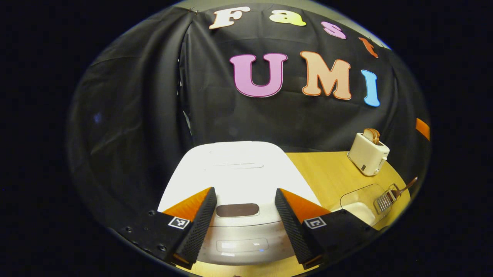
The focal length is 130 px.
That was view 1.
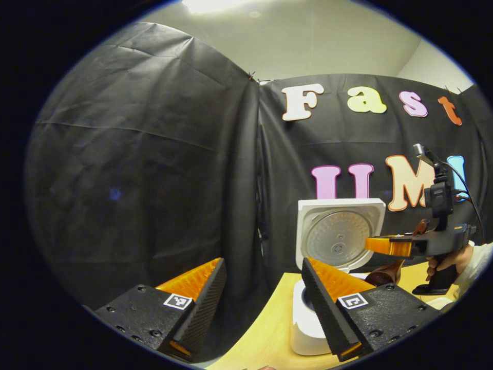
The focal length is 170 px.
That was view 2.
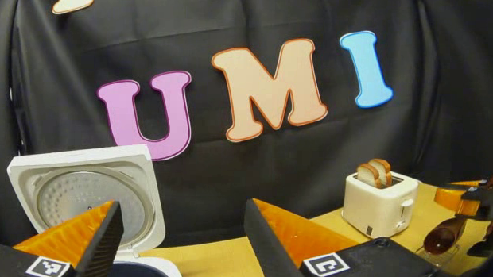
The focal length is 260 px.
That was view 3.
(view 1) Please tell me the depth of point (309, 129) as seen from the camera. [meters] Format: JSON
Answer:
{"answer_m": 0.618}
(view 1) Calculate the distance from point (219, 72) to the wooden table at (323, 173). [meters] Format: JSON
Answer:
{"answer_m": 0.749}
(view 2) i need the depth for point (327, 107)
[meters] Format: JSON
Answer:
{"answer_m": 0.733}
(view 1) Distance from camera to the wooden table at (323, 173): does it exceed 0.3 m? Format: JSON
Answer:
{"answer": true}
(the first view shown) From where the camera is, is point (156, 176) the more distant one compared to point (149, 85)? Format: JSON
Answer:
{"answer": true}
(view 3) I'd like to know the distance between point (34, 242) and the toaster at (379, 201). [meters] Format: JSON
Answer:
{"answer_m": 0.590}
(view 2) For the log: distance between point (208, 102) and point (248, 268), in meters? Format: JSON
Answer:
{"answer_m": 0.832}
